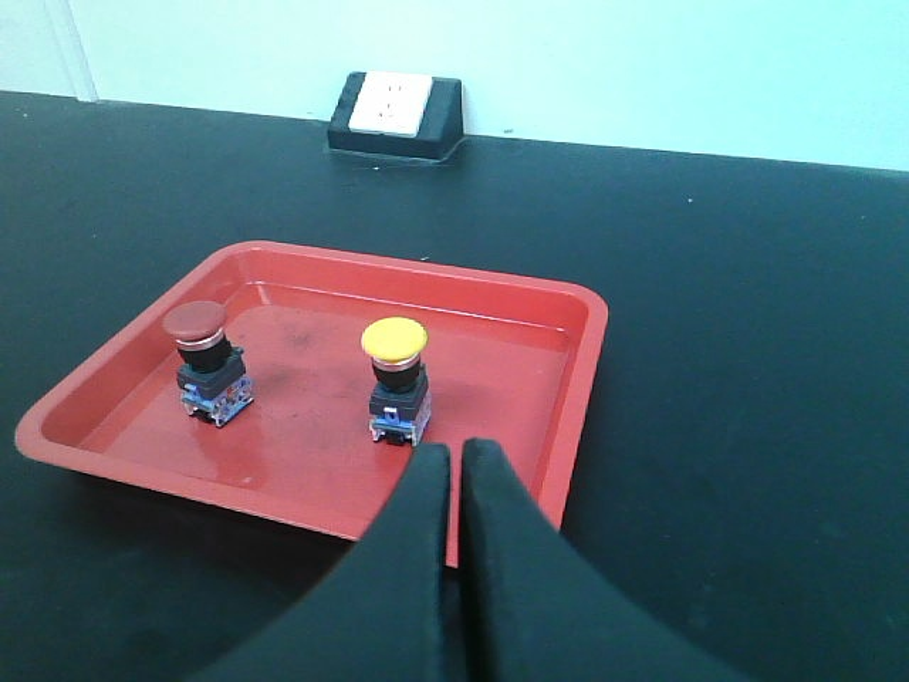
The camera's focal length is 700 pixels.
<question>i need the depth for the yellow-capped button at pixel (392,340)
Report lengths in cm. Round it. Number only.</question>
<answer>41</answer>
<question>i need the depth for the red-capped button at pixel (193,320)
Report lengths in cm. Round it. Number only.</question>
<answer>43</answer>
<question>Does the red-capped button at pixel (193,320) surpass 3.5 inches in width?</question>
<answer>no</answer>
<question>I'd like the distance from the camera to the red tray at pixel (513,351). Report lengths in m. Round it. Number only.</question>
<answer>0.52</answer>
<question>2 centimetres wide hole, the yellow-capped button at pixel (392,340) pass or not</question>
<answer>no</answer>
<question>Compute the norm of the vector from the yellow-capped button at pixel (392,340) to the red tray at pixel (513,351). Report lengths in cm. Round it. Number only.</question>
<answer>14</answer>
